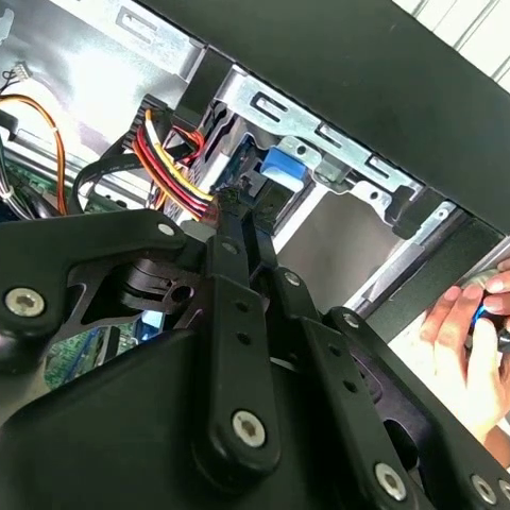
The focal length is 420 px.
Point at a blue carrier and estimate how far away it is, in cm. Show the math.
Position in the image: (282, 170)
Edge pixels: (265, 158), (305, 180)
Size in the image = √((305 - 265)² + (180 - 158)²) = 46 px
Real size ≈ 1.8 cm
Distance = focal length × real size / size in the image = 420 × 1.8 / 46 = 16.4 cm
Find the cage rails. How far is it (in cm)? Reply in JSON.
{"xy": [342, 149], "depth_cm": 14.3}
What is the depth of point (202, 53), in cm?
12.8
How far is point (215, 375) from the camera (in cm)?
7.1
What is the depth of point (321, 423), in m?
0.078
